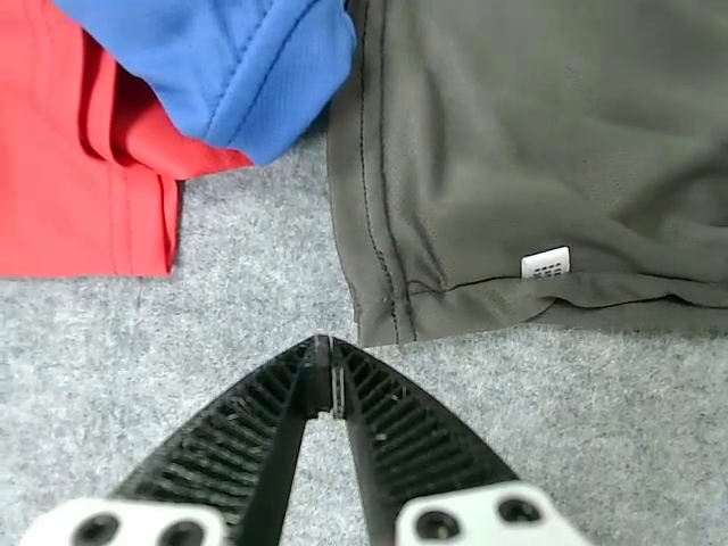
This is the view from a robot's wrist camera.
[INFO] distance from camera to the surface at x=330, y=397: 0.120 m
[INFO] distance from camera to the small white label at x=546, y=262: 0.186 m
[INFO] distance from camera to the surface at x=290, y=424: 0.104 m
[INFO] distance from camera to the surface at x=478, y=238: 0.185 m
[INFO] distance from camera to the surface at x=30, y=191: 0.190 m
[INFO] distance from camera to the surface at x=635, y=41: 0.180 m
